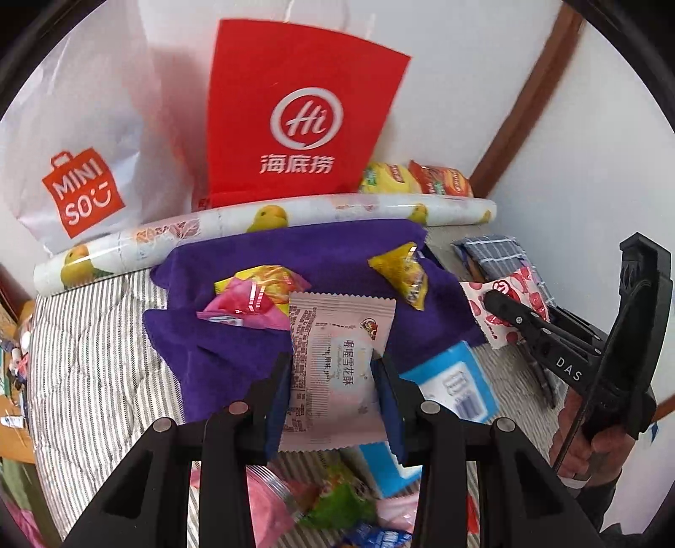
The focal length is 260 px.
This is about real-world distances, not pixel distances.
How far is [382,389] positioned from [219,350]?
0.539 ft

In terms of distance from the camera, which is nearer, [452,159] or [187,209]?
[187,209]

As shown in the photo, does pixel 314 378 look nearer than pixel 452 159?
Yes

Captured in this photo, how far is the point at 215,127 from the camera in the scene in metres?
0.214

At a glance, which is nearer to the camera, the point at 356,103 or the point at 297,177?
the point at 356,103

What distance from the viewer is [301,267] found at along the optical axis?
1.035 feet

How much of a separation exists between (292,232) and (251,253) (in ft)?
0.187

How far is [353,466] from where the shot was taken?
0.179m

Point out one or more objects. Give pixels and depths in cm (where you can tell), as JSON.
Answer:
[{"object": "striped mattress", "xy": [97, 358]}, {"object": "pale pink snack packet", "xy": [337, 362], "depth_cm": 10.7}, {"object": "white MINISO bag", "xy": [80, 168]}, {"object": "purple cloth", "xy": [236, 337], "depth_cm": 22.5}]

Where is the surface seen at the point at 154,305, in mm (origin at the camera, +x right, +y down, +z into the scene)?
(-197, 13, 239)

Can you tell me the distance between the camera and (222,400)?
18.1 cm

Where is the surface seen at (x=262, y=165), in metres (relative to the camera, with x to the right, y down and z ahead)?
(-0.086, -0.157, 0.284)

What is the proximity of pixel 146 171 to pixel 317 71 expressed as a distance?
206 millimetres

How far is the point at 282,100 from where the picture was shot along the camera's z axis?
0.216m

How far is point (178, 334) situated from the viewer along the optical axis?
193 millimetres

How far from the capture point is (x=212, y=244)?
0.262 m

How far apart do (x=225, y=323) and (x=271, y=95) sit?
0.233 m

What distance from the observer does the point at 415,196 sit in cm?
39.4
